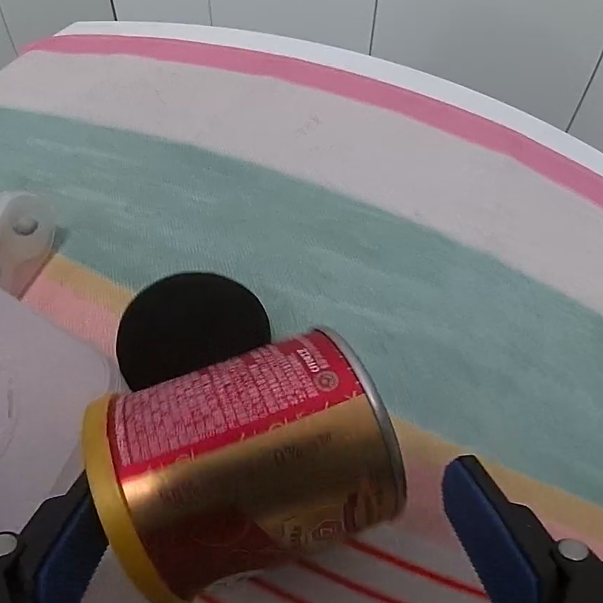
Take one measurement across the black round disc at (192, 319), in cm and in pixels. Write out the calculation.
Actual size ≈ 5.0 cm
Edge pixels: (116, 346), (256, 297)
Size in the image = √((256 − 116)² + (346 − 297)²) = 148 px
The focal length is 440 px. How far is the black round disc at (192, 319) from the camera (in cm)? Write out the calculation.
Depth = focal length × actual size ÷ size in the image = 440 × 5.0 ÷ 148 = 14.9 cm
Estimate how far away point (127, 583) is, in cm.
11.5
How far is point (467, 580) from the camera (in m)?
0.11
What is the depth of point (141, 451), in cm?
8.2
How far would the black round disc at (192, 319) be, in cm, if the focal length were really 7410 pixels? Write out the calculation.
Depth = focal length × actual size ÷ size in the image = 7410 × 5.0 ÷ 148 = 250.3 cm
